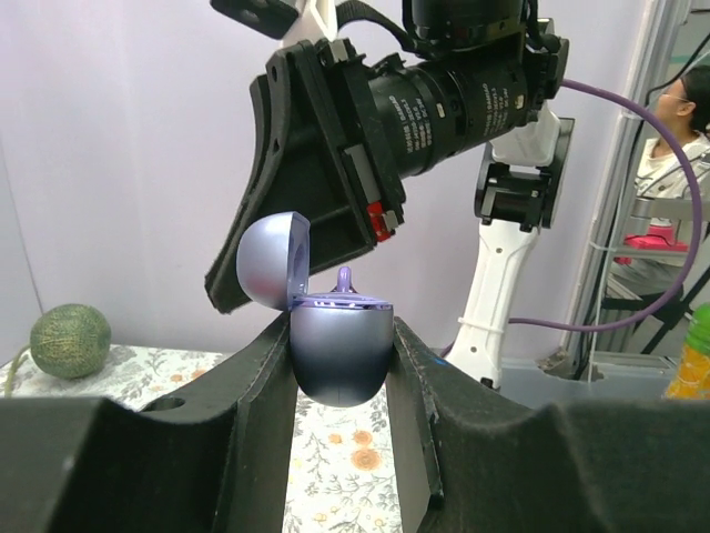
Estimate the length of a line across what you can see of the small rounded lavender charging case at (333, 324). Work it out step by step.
Physical size ≈ 5.2 cm
Opposite edges: (270, 216), (374, 394)
Apparent size = √((374 - 270)² + (394 - 216)²) = 206 px
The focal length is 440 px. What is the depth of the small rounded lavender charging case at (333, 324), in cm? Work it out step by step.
Depth = focal length · physical size / apparent size = 440 · 5.2 / 206 = 11.1 cm
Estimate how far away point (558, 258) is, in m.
0.76
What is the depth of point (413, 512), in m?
0.09
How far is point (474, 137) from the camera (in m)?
0.25
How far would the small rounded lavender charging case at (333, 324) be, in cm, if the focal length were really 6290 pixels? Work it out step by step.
Depth = focal length · physical size / apparent size = 6290 · 5.2 / 206 = 158.8 cm
